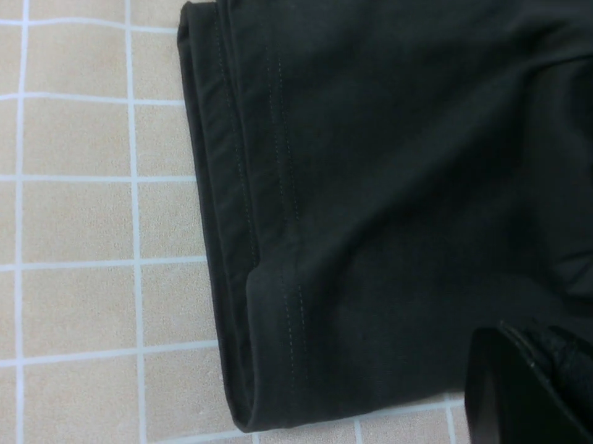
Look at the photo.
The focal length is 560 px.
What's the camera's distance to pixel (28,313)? It's 0.238m away.
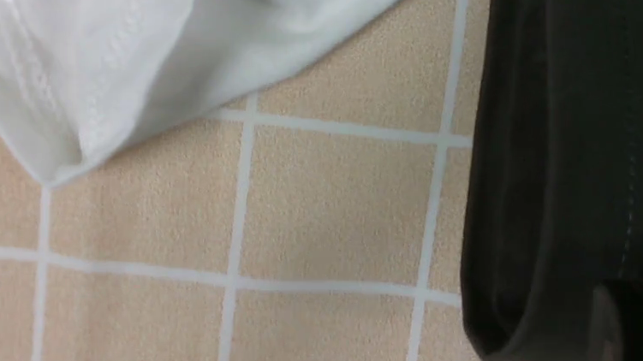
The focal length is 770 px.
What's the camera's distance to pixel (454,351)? It's 0.195m away.
